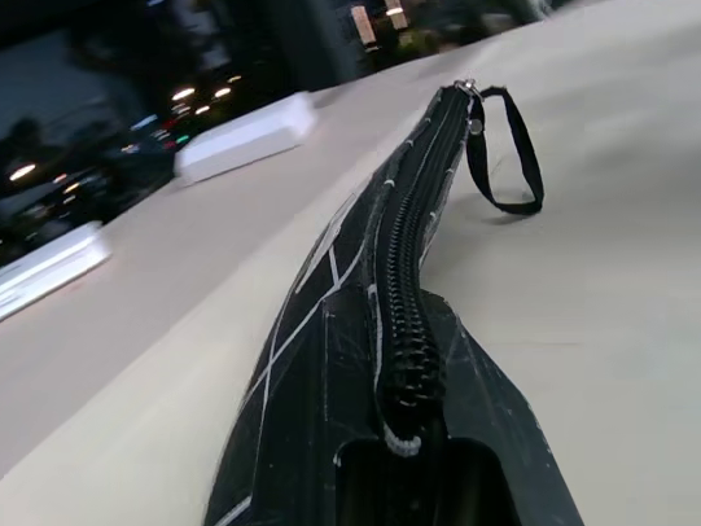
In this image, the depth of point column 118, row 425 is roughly 0.24 m.
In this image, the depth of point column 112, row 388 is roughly 0.27 m.
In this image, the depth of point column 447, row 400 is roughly 0.07 m.
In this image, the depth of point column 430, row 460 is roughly 0.06 m.
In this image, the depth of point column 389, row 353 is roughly 0.07 m.
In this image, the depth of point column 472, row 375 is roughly 0.07 m.
